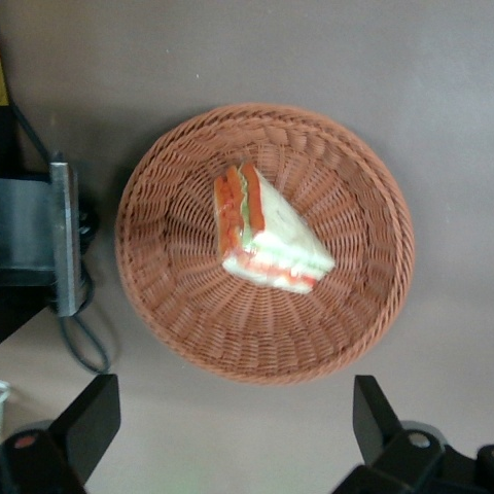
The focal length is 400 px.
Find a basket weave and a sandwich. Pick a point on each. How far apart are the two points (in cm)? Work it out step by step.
Basket weave: at (249, 333), depth ≈ 47.1 cm
Sandwich: at (270, 247), depth ≈ 31.2 cm
Difference in the image plane ≈ 10.3 cm
Depth difference = 47.1 − 31.2 = 15.9 cm
Total distance = √(difference in the image plane² + depth difference²) = √(10.3² + 15.9²) = 18.9 cm
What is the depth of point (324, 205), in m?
0.406
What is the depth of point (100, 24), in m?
0.376
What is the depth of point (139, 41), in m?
0.378
